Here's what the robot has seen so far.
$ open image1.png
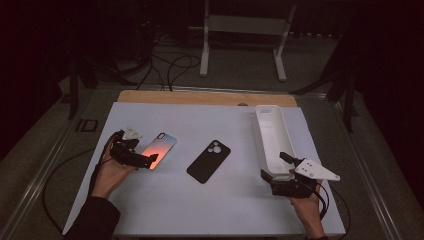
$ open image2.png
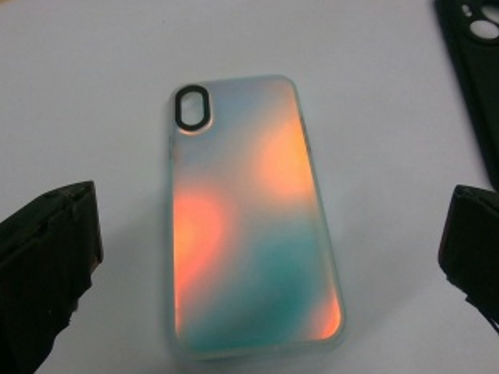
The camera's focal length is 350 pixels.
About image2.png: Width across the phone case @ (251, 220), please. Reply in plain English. The span of the phone case @ (251, 220) from edge to edge is 7.6 centimetres.
